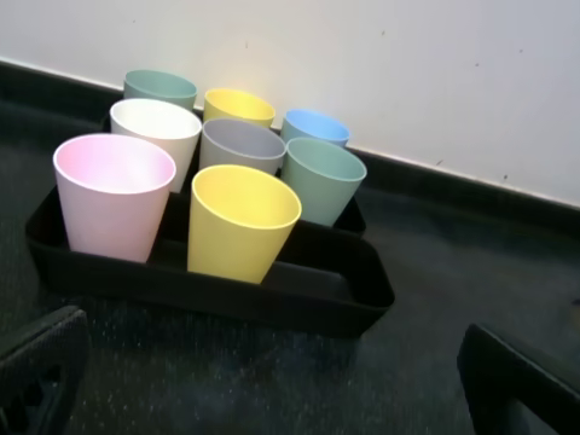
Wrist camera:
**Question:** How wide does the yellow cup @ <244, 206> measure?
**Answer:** I'd say 2.7 inches.

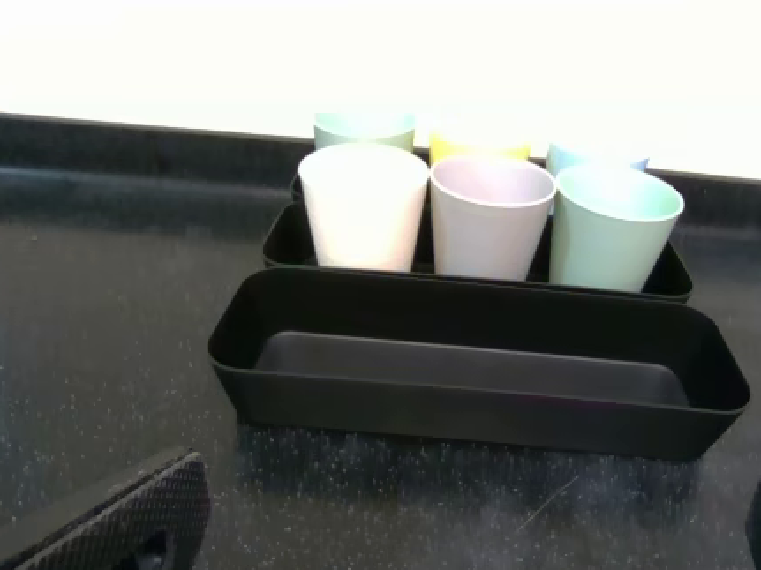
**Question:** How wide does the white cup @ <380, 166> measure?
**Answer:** I'd say 2.8 inches.

